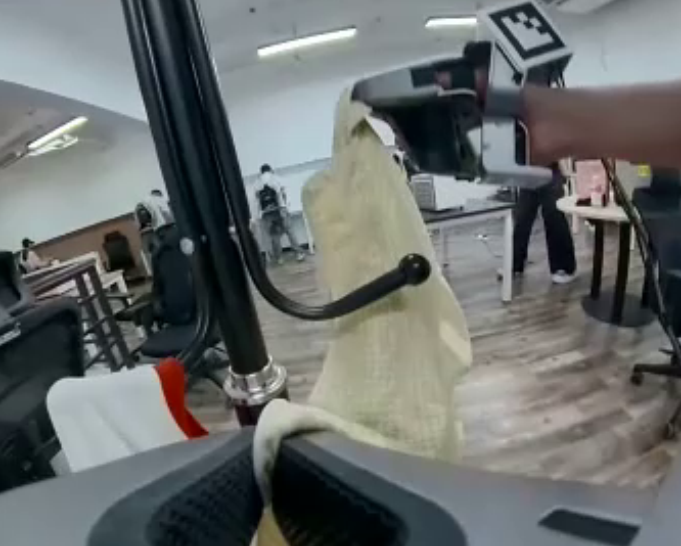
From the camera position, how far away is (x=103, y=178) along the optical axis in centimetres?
427.4

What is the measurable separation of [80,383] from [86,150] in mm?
6230

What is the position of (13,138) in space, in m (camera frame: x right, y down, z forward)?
(-4.863, -2.244, 2.826)

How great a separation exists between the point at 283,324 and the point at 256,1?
11.889 feet

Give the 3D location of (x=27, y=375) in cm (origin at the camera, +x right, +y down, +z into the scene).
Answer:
(-71.1, 24.5, 45.7)

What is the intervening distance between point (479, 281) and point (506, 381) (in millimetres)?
1460

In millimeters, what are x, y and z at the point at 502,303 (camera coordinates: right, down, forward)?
(1276, 230, 2406)

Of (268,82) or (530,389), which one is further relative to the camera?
(268,82)

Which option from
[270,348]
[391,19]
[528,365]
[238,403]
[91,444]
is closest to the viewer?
[91,444]

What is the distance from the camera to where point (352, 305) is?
212 mm

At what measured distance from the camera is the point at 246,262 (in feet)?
0.678

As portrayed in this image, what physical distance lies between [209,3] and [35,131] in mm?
3301

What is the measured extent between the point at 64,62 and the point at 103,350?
2128mm

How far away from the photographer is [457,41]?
460.2 cm

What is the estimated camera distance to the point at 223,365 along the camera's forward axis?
6.061 feet

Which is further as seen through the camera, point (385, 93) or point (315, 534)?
point (385, 93)

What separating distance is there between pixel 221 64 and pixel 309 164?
2.056 meters

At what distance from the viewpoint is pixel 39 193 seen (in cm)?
402.8

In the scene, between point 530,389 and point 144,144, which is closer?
point 530,389

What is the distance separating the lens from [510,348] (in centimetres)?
183.3

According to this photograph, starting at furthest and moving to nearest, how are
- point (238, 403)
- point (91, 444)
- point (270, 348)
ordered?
1. point (270, 348)
2. point (238, 403)
3. point (91, 444)

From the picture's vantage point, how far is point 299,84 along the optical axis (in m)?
4.433

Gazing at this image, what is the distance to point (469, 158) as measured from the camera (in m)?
0.291
